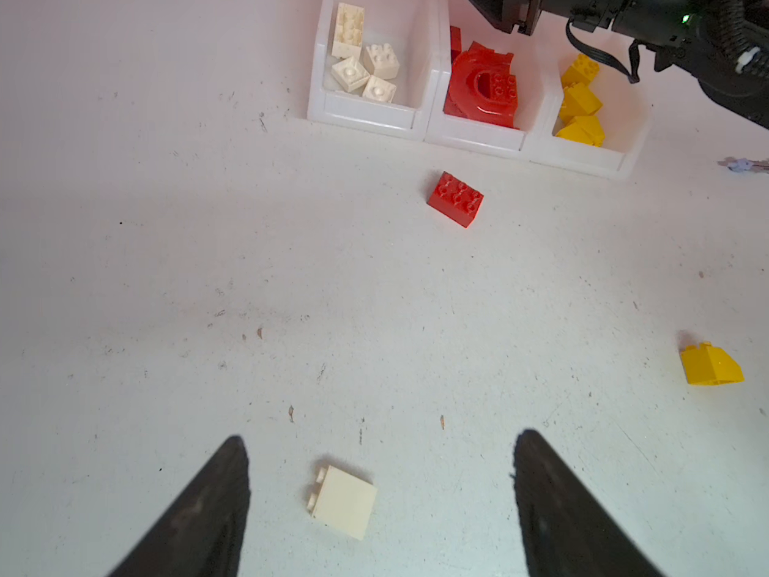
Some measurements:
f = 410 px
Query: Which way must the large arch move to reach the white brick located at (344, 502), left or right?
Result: left
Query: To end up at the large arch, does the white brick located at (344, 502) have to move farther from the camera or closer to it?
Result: farther
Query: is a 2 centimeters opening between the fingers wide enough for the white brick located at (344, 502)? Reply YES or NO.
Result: NO
